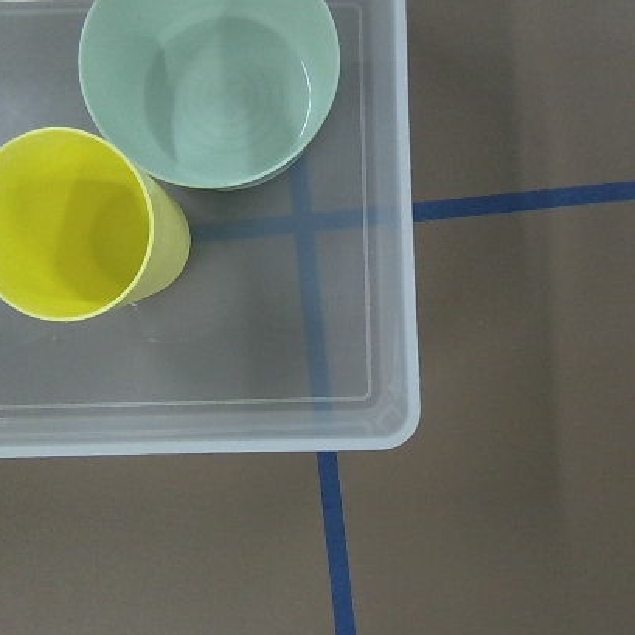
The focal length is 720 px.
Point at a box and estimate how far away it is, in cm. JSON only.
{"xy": [278, 346], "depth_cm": 37.0}
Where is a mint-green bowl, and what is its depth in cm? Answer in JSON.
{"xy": [210, 67], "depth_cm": 37.3}
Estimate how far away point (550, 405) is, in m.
0.371
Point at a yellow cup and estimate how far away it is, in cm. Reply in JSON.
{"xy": [75, 235], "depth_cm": 35.5}
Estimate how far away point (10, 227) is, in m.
0.312
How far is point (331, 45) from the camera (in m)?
0.342
